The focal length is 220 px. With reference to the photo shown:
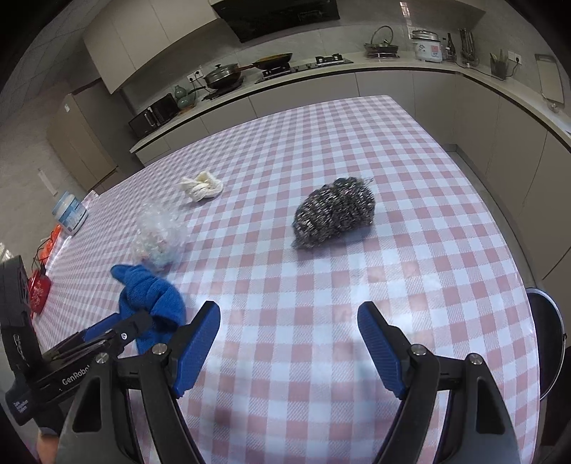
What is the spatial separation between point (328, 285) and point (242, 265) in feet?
0.276

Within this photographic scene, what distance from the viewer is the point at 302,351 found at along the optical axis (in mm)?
140

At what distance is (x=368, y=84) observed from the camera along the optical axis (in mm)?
1123

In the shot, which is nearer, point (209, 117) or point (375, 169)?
point (375, 169)

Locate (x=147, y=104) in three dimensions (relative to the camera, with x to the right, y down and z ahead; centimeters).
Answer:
(-155.8, -157.9, 169.1)

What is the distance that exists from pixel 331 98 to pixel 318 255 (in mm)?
1520

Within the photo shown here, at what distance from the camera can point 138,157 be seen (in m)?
1.668

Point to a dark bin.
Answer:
(546, 336)

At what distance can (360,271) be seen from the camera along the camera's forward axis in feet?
0.537

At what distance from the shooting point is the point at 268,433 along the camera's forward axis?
0.107 metres

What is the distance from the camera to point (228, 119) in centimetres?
143.7

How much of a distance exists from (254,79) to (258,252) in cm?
189.1

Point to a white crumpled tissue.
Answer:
(202,187)

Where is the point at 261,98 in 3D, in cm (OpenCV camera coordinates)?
(-18.0, -104.7, 129.5)

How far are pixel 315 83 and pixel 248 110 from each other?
52.1cm

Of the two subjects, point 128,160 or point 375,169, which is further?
point 128,160

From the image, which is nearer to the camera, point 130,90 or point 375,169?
point 375,169

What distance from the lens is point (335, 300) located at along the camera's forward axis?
0.512 feet

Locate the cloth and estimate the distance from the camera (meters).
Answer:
(150, 300), 0.171 meters

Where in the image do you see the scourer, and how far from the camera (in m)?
(335, 211), 0.165 m

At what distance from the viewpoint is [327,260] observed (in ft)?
0.587
